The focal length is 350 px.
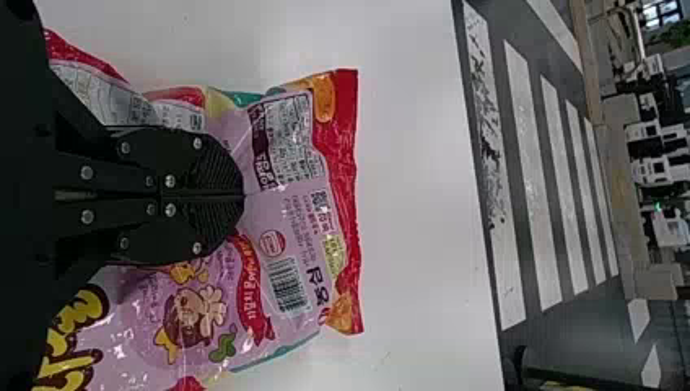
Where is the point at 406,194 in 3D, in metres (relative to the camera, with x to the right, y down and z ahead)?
(0.056, 0.001, 0.357)

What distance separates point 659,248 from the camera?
7.12m

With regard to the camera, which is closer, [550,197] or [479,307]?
[479,307]

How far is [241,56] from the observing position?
247mm

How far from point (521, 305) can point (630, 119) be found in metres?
4.76

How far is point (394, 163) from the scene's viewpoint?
0.35 meters

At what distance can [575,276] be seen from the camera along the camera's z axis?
3.44m

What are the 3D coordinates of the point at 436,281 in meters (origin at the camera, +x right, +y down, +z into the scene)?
(0.090, 0.091, 0.369)

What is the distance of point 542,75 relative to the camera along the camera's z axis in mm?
3725

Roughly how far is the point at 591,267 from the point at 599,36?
5.04 metres

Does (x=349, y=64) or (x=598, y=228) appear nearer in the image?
(x=349, y=64)

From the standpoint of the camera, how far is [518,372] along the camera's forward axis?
2.17 meters

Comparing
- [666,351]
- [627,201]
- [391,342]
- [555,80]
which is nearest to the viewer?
[391,342]

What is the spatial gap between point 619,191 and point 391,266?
6836 millimetres

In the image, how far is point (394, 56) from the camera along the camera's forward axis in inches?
15.07

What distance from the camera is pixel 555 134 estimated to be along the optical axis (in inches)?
147.27

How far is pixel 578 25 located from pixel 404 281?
7.01m

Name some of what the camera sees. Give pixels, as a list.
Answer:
- snack bag (342,188)
- barcode (288,285)
